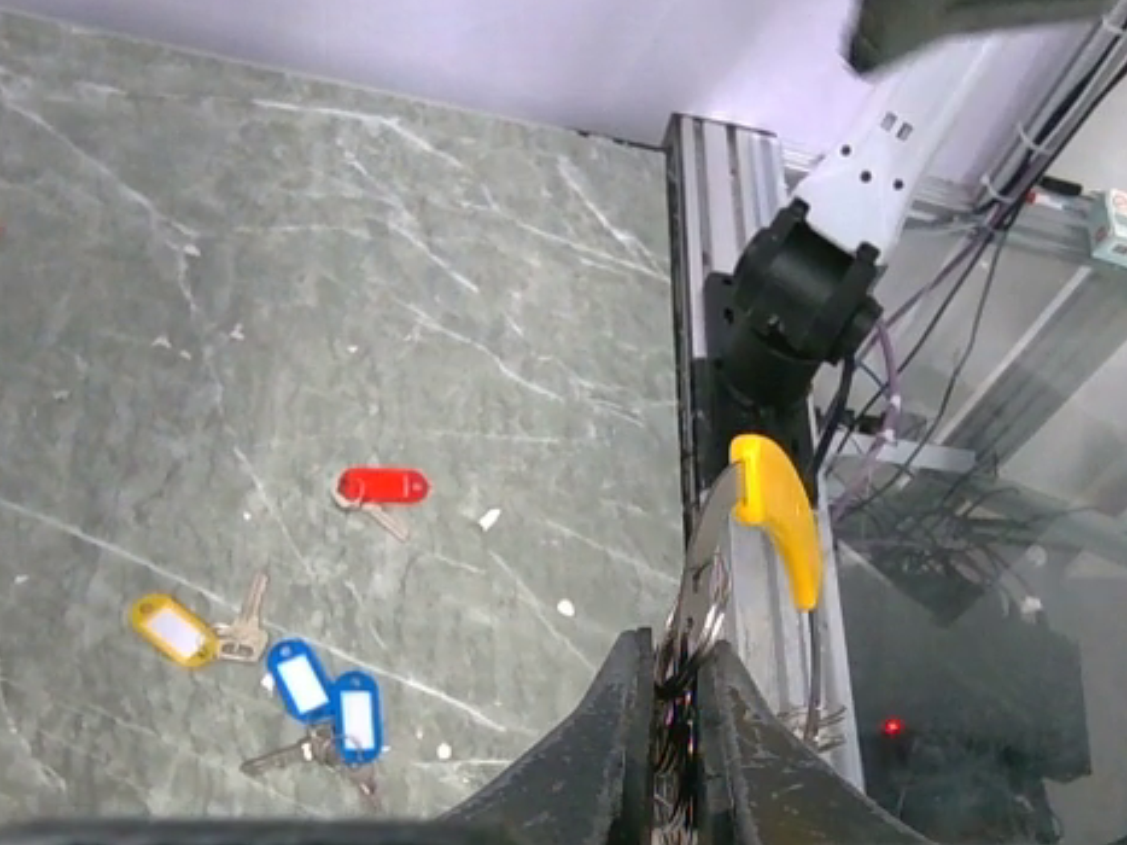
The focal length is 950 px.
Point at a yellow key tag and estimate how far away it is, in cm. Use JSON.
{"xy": [158, 619], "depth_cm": 47.2}
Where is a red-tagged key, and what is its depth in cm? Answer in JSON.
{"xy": [368, 486], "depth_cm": 54.3}
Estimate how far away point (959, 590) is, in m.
0.658
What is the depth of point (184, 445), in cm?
52.6
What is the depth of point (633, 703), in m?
0.110
